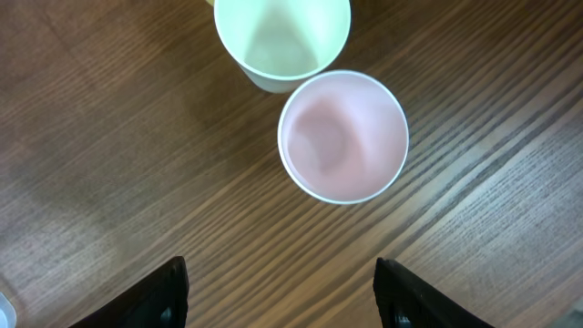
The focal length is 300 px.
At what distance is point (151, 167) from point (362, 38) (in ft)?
0.69

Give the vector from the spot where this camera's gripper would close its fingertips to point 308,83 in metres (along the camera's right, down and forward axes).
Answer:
(0.011, -0.080, 0.072)

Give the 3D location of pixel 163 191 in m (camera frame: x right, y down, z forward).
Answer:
(-0.104, 0.024, 0.246)

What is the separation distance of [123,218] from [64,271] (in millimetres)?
66

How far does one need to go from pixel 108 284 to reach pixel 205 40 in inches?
8.63

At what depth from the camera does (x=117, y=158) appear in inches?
9.56

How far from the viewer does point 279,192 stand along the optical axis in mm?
252

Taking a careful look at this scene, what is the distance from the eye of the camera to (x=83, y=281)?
243mm

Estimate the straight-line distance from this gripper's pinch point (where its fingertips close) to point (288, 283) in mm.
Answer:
174

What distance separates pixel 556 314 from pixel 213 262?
0.32 meters

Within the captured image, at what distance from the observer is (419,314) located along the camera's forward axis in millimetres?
67

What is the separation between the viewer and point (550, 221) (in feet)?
0.88

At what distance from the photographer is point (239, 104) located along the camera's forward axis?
24.9 centimetres

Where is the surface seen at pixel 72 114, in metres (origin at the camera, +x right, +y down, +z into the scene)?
(-0.177, -0.040, 0.240)

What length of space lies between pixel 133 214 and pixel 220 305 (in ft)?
0.35

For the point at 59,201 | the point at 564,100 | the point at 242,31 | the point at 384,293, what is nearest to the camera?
the point at 384,293

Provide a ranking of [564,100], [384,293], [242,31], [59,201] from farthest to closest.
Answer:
[564,100] > [59,201] > [242,31] > [384,293]

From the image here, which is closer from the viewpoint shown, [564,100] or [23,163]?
[23,163]

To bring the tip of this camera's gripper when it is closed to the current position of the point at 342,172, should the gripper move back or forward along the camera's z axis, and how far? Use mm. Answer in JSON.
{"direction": "forward", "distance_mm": 151}

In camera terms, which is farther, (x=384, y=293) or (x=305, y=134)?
(x=305, y=134)

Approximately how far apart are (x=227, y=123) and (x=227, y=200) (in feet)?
0.21

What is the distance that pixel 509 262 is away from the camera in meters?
0.27

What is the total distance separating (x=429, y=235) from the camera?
0.26 m

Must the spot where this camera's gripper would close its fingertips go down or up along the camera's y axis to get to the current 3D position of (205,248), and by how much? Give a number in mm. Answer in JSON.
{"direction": "down", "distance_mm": 37}

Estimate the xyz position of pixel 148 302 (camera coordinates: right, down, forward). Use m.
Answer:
(-0.032, 0.032, 0.067)

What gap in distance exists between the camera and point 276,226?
25.3 cm

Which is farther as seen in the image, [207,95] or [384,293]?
[207,95]
